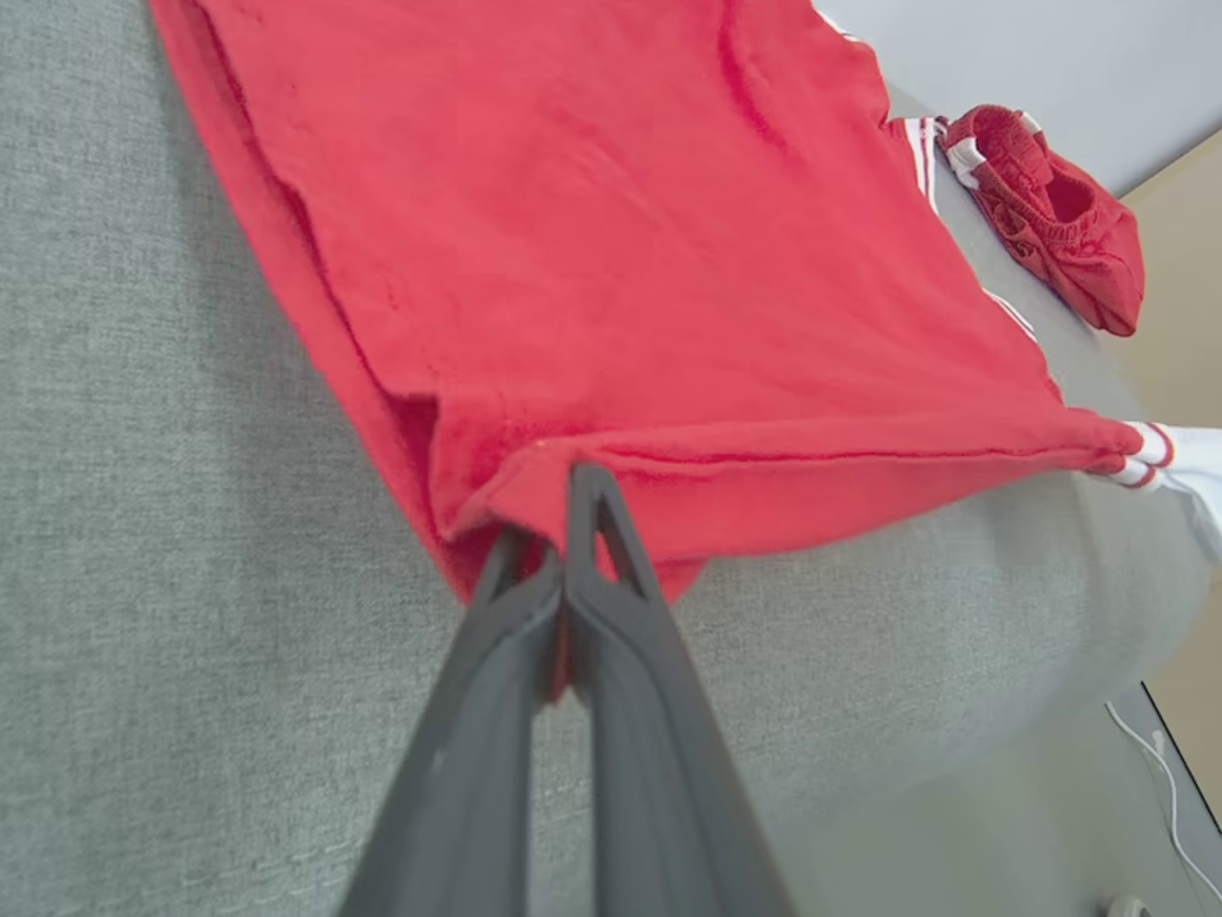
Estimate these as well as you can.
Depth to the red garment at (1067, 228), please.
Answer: It's 46.0 cm away.
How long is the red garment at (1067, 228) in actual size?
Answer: About 18.3 cm, I think.
